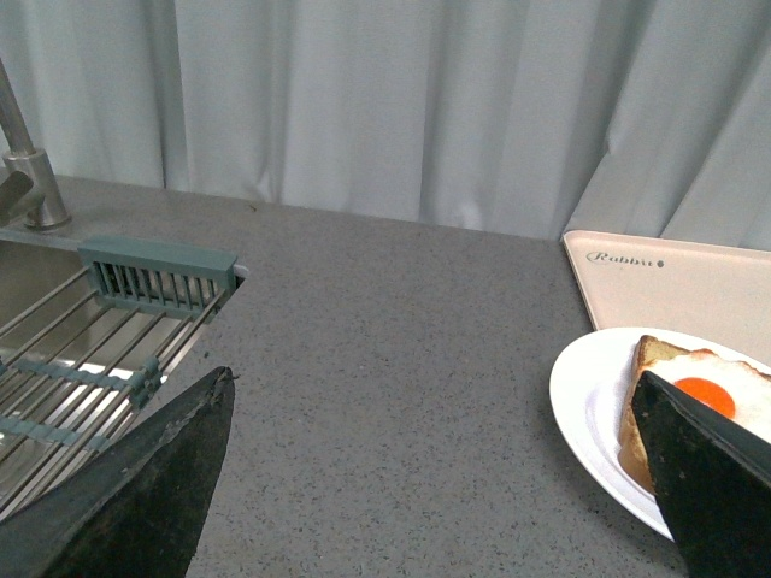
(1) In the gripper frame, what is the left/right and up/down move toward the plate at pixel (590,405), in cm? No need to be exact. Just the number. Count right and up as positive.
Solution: [16, -20]
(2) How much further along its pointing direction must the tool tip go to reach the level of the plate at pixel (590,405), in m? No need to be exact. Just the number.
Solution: 0.22
